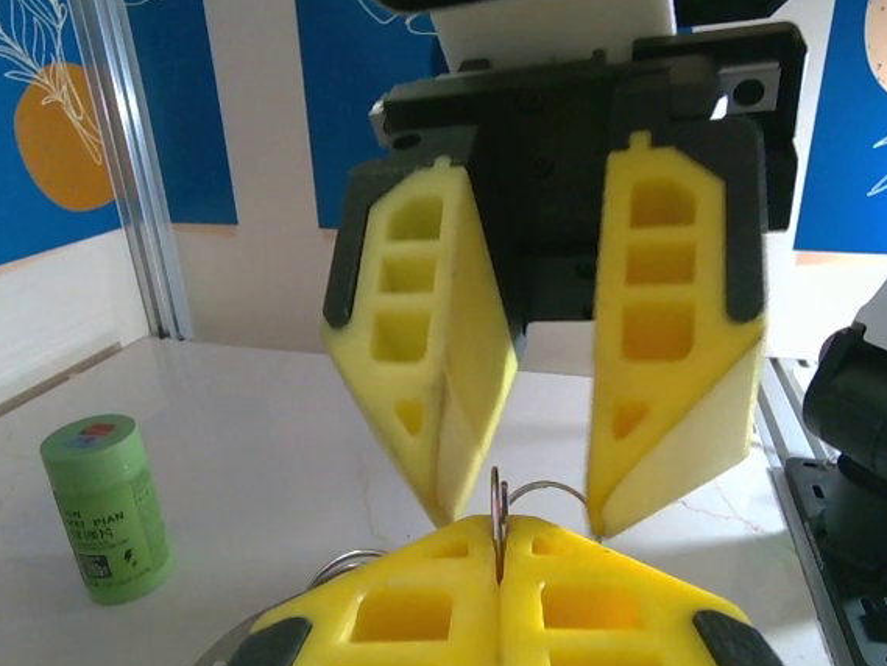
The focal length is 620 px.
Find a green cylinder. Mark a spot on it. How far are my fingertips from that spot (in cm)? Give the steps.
Where the fingertips would meet: at (502, 550), depth ≈ 9.4 cm
Green cylinder: at (94, 459), depth ≈ 33.9 cm
Forward = object depth − fingertip depth = 33.9 − 9.4 = 24.5 cm
Right of the fingertips ≈ -22.4 cm
Down from the fingertips ≈ 4.2 cm
Distance = √(forward² + right² + down²) = √(24.5² + (-22.4)² + 4.2²) = 33.5 cm
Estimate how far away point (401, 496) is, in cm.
46.9
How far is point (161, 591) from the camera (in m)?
0.382
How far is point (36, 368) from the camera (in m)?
0.661
